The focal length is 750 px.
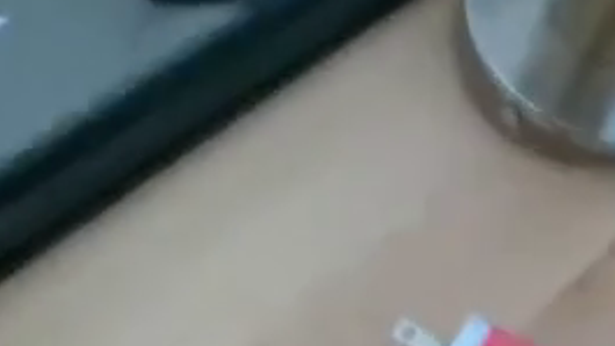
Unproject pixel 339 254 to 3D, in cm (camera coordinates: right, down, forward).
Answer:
(1.0, 2.4, 22.8)

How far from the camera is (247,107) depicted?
10.00 inches

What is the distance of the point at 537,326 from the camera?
8.32 inches

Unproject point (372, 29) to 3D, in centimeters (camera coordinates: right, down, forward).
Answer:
(2.4, -4.9, 27.0)

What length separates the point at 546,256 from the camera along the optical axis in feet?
0.73

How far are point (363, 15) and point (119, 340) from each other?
130 mm

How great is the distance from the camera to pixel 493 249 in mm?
225

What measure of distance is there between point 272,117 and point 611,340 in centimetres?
12.8

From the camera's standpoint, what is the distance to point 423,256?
0.741 feet

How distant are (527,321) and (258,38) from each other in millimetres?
121

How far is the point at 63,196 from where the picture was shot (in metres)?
0.23

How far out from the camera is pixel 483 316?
0.21 meters

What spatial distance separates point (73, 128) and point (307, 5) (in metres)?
0.08

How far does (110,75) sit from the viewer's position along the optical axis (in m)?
0.37

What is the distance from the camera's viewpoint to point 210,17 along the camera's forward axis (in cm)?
34.6

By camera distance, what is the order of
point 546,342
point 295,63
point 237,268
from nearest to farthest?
point 546,342, point 237,268, point 295,63

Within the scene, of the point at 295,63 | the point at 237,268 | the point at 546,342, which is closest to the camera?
the point at 546,342

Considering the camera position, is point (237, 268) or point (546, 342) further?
point (237, 268)

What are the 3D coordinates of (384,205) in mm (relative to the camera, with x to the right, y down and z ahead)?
(24, 10, 236)

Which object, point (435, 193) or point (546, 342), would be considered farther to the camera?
point (435, 193)

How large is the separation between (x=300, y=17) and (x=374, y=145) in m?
0.05

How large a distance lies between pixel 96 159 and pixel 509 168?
0.405 feet
